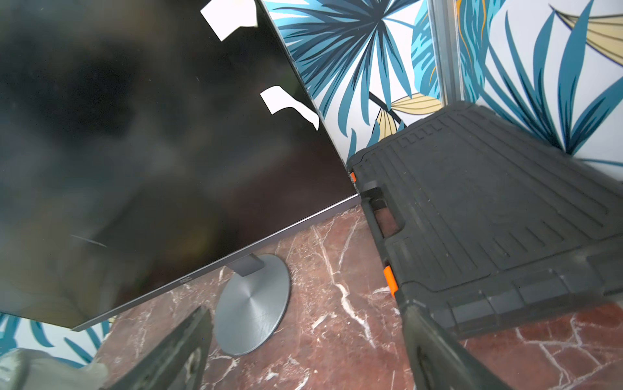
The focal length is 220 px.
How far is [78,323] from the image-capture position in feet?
1.383

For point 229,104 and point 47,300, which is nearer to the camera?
point 229,104

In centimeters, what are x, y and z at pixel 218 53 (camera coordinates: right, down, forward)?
(-6.7, -9.8, 16.7)

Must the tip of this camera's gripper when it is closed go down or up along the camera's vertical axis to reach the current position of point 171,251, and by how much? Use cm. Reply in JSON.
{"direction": "down", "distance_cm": 2.9}

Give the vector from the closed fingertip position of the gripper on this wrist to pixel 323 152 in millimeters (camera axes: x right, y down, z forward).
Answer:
(17, -89, 138)

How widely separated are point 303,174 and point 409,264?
0.614 ft

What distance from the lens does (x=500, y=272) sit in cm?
24.3

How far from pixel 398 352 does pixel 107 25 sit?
44.2 cm

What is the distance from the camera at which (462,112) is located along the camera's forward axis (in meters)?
0.427

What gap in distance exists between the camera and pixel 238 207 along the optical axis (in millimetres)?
270

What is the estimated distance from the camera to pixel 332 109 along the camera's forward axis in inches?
21.72

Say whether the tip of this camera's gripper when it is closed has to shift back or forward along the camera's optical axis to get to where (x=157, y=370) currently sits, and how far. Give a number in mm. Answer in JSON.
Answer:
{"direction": "back", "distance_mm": 34}

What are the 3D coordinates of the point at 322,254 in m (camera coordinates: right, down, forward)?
(0.036, 0.127, 0.477)

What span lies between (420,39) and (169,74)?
506 millimetres

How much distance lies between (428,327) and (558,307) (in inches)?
10.29

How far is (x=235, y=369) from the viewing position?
40.9 cm

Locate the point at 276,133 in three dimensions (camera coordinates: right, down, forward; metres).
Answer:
(-0.029, -0.053, 0.213)

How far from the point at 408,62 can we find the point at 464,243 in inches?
15.54

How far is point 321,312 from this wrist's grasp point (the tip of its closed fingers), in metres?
0.339

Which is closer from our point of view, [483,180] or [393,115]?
[483,180]

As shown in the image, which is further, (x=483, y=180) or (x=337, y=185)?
(x=483, y=180)

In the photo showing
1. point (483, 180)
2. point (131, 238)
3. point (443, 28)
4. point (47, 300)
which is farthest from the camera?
point (443, 28)

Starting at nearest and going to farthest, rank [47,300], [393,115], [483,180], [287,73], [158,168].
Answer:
[287,73] → [158,168] → [483,180] → [47,300] → [393,115]

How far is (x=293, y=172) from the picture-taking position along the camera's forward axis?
0.245 metres

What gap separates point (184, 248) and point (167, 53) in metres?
0.236

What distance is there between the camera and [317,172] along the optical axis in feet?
0.814

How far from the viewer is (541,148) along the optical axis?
30.7 centimetres
